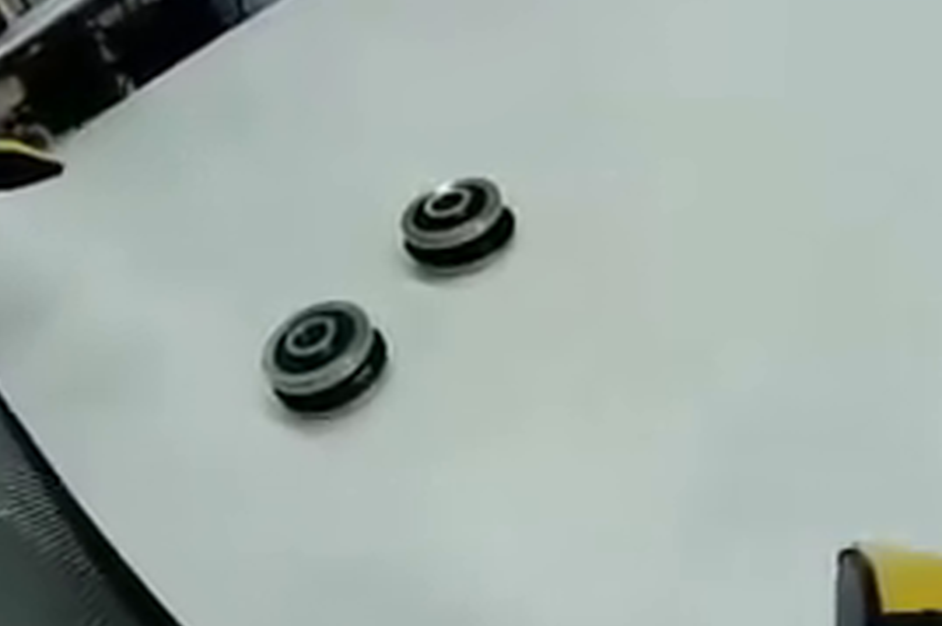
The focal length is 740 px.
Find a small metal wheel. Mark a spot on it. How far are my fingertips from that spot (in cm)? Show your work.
Where the fingertips would meet: at (399, 548), depth ≈ 12.5 cm
Small metal wheel: at (323, 354), depth ≈ 24.7 cm
Forward = object depth - fingertip depth = 24.7 - 12.5 = 12.2 cm
Right of the fingertips ≈ -2.2 cm
Down from the fingertips ≈ -1.2 cm
Distance = √(forward² + right² + down²) = √(12.2² + (-2.2)² + (-1.2)²) = 12.5 cm
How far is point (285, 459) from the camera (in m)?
0.236
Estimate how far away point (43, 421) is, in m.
0.305
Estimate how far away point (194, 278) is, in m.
0.361
